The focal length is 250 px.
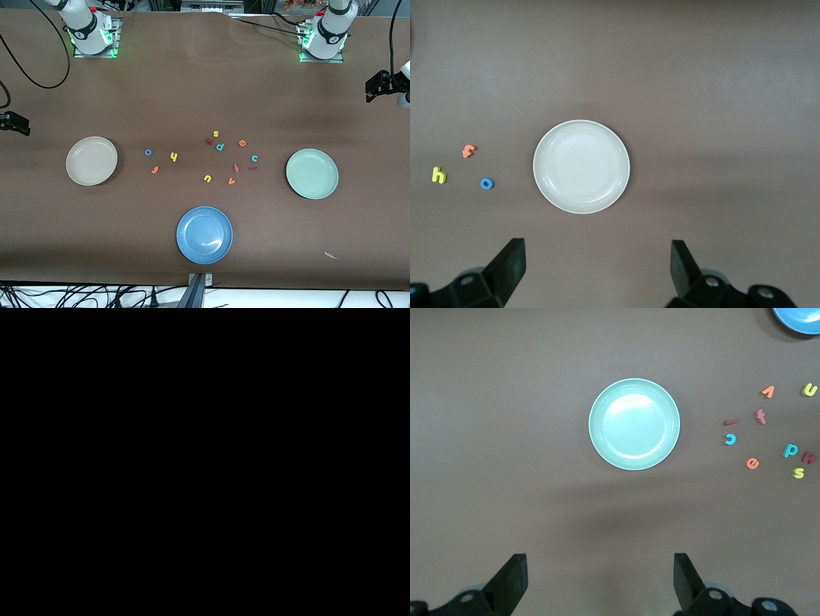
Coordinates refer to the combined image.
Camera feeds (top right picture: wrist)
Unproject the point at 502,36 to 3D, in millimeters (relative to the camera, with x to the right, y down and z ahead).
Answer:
(-225, -233, 485)

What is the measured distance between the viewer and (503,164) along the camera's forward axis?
0.53 metres

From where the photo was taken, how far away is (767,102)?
1.680ft

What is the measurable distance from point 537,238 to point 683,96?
1.468 feet

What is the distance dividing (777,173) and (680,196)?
0.22 meters

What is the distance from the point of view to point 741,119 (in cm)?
51.8

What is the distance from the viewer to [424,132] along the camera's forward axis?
517mm

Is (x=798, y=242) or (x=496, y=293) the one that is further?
(x=798, y=242)

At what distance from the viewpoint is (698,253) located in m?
0.57

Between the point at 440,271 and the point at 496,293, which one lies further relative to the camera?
the point at 440,271

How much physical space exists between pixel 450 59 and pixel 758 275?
82.6 centimetres

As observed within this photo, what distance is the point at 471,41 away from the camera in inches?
19.14

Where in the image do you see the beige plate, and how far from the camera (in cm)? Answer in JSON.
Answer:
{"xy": [581, 165], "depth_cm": 52.6}

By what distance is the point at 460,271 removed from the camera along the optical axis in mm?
579

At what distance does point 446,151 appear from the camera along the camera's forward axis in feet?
1.72

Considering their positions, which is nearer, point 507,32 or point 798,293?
point 507,32

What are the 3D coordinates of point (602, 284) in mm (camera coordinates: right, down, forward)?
(-34, 307, 585)

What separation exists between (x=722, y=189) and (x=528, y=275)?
490mm
